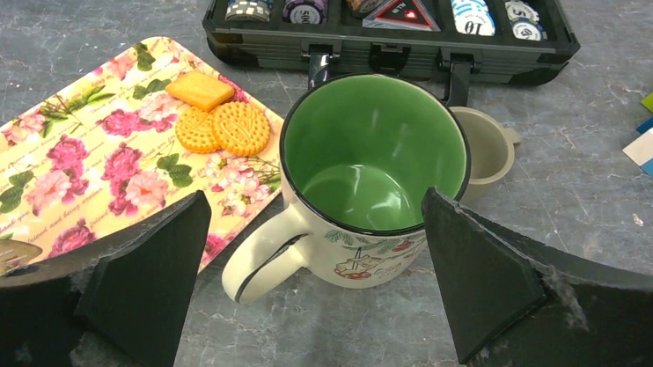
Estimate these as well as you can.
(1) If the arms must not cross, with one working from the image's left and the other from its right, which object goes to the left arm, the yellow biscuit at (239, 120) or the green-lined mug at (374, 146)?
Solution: the yellow biscuit
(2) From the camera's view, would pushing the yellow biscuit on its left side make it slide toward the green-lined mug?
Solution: yes
